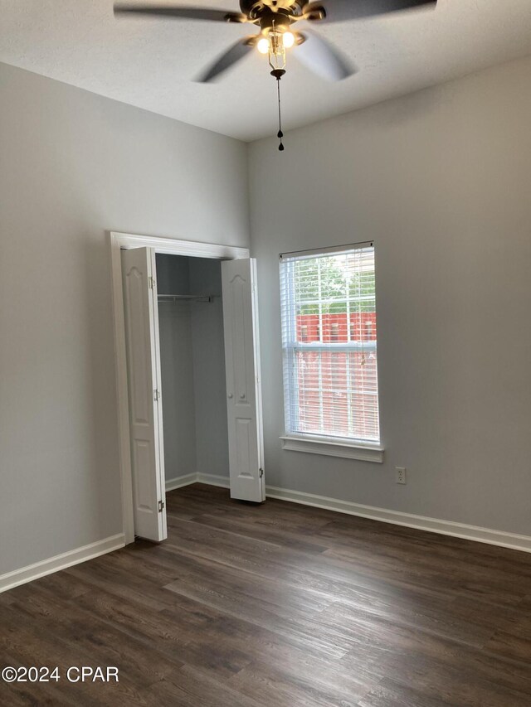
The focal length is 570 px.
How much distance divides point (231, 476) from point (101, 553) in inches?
55.7

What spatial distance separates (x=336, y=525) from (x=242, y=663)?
6.08 ft

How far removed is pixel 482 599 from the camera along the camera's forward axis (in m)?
3.05

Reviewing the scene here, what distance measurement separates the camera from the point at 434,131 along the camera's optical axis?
3.98m

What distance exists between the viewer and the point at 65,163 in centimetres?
376

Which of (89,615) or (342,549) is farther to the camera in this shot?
(342,549)

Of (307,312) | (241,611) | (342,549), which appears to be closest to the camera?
(241,611)

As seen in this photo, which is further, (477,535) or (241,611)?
(477,535)

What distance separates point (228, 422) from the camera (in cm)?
500

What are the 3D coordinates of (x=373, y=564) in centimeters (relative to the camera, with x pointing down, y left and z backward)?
(131, -67, -357)

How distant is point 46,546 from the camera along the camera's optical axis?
11.9 feet

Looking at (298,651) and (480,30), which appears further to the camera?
(480,30)

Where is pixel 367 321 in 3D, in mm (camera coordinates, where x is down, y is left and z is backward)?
(-248, -779, -4402)

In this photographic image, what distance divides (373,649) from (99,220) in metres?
3.09

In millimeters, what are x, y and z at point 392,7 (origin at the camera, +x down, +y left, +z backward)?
(-1524, -560, -2525)

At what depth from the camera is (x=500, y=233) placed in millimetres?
3701

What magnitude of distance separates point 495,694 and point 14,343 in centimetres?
305

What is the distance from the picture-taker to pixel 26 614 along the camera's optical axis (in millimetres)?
3086

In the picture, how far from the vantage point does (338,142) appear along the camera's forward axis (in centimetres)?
450

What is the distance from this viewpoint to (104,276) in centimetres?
397

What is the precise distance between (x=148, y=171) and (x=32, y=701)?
3380mm

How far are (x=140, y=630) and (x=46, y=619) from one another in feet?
1.81

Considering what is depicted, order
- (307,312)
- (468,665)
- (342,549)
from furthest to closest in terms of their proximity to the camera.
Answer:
(307,312)
(342,549)
(468,665)
